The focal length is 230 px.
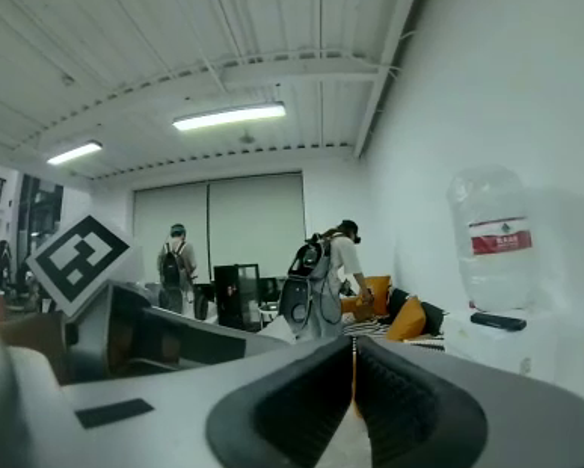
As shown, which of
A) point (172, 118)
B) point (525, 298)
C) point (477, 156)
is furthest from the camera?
point (172, 118)

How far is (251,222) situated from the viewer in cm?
387.2

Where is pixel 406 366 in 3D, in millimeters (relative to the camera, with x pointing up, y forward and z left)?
(-50, 70, -39)

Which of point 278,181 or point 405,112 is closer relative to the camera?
point 405,112

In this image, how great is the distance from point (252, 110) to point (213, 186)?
2.247 metres

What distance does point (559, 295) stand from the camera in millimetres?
388

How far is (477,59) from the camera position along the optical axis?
2.098 ft

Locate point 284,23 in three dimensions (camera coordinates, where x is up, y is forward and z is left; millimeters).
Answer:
(1630, 1440, 165)

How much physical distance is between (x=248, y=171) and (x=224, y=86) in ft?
6.150

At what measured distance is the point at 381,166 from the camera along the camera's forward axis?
98.31 inches

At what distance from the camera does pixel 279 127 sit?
9.940 ft

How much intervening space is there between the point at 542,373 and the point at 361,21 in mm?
2353

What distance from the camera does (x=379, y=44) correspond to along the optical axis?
150.6cm

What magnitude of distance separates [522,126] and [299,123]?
2.756 m

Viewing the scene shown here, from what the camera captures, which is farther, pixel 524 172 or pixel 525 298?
pixel 524 172

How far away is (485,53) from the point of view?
58.0 centimetres

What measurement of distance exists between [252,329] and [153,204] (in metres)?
2.923

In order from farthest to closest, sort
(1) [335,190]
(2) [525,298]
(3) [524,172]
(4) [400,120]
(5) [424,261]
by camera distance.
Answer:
(1) [335,190] > (4) [400,120] > (5) [424,261] > (3) [524,172] > (2) [525,298]

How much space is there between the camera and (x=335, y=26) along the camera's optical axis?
4.657ft

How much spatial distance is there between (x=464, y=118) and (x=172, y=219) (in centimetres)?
446.4

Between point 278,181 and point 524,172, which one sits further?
point 278,181

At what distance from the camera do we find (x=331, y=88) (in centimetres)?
217.6

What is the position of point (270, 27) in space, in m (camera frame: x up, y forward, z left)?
(1.621, 1.491, 0.271)
